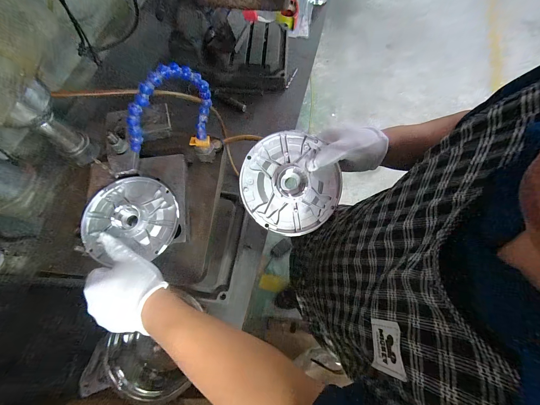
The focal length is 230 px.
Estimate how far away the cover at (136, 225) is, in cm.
35.1
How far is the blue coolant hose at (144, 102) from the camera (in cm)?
32.0
